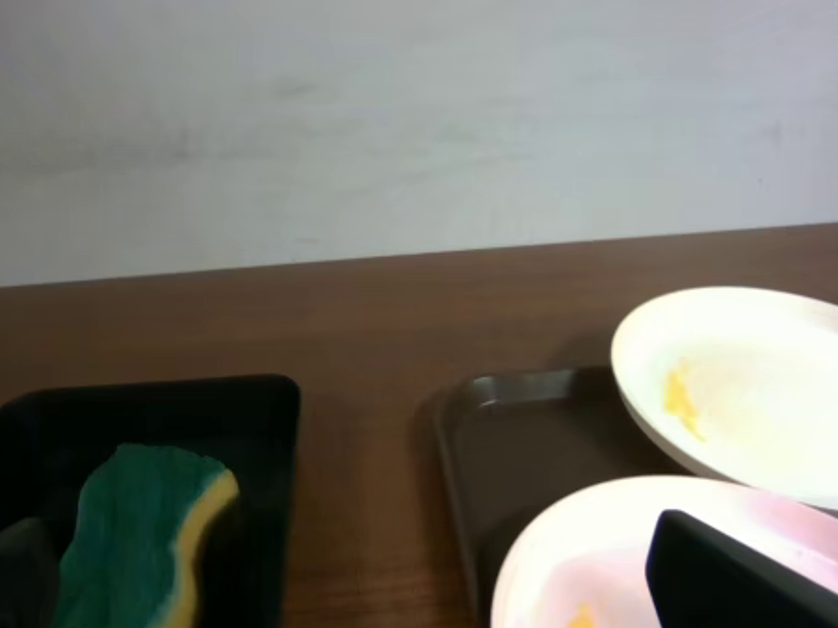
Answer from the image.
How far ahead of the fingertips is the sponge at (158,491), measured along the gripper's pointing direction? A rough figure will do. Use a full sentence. Along the tool axis, the sponge at (158,491) sits beyond the tool tip by 16cm.
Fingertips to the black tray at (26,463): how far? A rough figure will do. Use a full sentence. The black tray at (26,463) is located 34cm from the end effector's fingertips.
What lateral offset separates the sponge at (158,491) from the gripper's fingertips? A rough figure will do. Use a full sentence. The lateral offset of the sponge at (158,491) from the gripper fingertips is 10cm left.
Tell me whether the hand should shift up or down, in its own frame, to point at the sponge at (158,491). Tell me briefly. Go down.
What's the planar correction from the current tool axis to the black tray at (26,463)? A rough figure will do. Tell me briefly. Move 20cm left and 16cm down.
